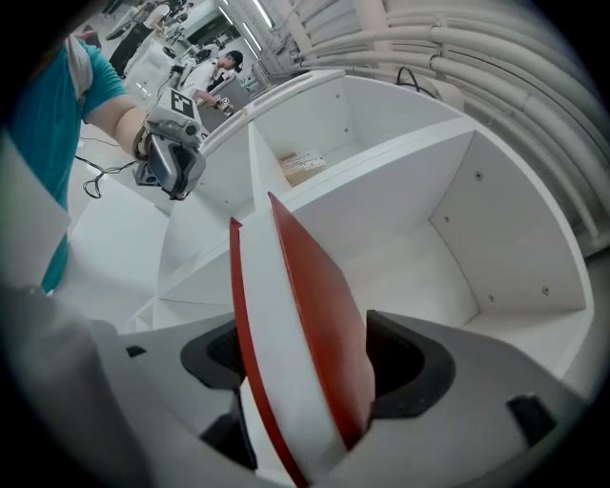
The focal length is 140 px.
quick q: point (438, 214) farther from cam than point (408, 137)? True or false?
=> true
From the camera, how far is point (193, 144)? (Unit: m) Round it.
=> 0.18 m
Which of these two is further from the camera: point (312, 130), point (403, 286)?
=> point (312, 130)
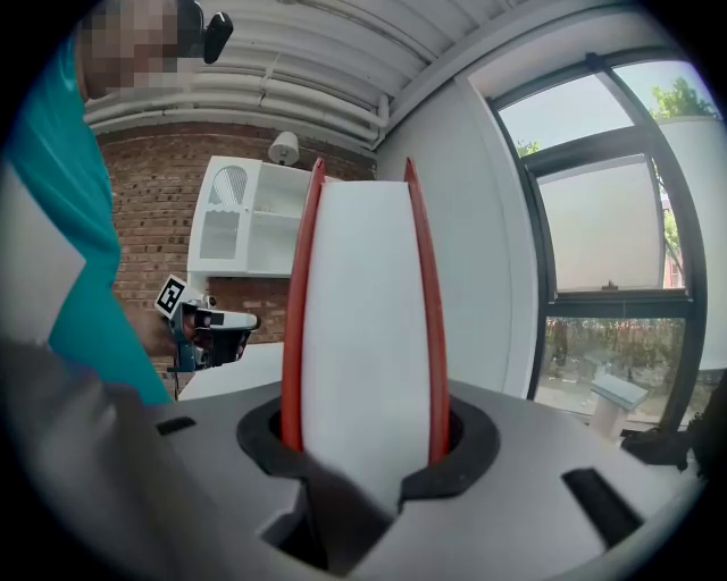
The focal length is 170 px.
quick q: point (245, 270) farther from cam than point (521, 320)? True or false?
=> true
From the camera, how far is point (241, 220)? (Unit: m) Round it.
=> 0.71 m
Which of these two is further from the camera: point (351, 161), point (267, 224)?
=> point (351, 161)
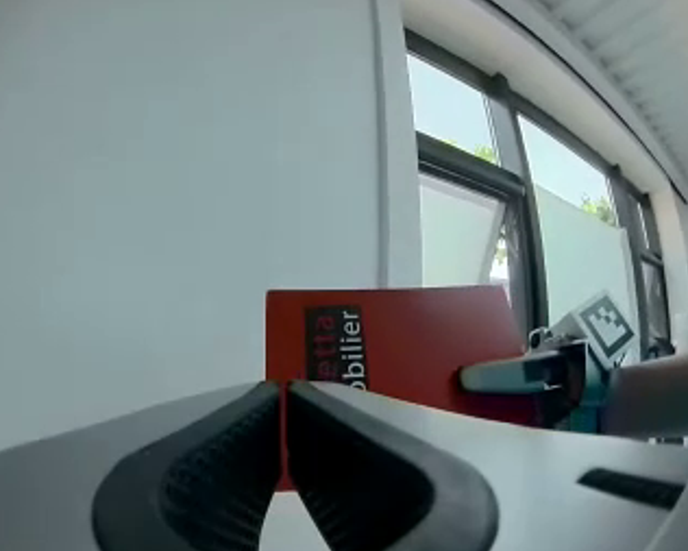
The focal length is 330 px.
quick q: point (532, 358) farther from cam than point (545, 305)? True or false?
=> false
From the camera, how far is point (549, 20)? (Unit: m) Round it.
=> 1.36 m
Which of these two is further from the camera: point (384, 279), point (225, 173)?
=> point (384, 279)
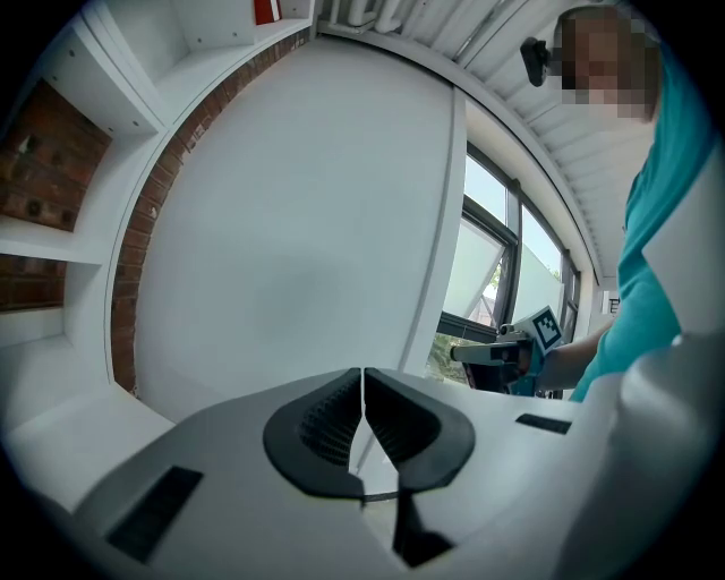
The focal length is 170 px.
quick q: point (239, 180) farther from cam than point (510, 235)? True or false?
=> false
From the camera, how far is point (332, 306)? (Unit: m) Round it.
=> 0.54 m
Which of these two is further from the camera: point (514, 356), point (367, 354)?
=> point (367, 354)
